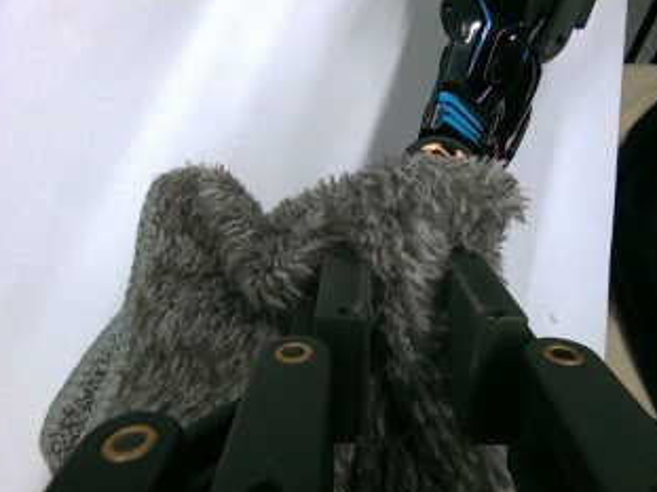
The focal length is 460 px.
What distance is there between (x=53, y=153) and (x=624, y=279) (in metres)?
0.307

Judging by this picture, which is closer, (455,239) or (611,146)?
(455,239)

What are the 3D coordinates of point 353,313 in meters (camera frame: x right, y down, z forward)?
(0.004, 0.011, 0.074)

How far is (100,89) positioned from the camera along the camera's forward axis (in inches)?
7.92

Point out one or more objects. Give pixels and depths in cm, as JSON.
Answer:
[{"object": "grey fuzzy sock", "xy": [260, 281], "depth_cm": 9.8}]

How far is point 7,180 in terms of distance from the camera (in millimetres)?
188

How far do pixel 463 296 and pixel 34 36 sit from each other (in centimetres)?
22.2

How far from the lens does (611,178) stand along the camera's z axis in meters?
0.192

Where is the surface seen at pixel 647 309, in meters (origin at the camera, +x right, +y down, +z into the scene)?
(0.188, 0.037, 0.257)

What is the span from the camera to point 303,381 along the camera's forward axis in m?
0.063

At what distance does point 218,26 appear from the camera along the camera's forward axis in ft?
0.695

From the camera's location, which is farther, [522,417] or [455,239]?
[455,239]

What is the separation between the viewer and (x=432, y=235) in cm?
9.3

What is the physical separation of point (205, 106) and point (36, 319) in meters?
0.105

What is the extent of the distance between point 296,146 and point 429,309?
123mm

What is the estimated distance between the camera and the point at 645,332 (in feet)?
0.846

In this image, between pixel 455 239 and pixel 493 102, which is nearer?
pixel 455 239

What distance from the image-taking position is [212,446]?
66 millimetres
